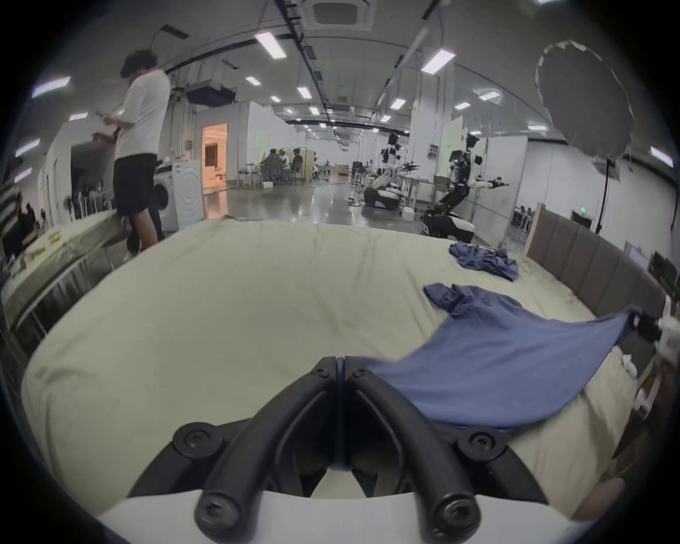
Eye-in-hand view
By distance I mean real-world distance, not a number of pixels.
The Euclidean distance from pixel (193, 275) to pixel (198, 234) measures 347 millimeters.
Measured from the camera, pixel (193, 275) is 426 millimeters away.
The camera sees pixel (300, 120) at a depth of 5975 millimeters.
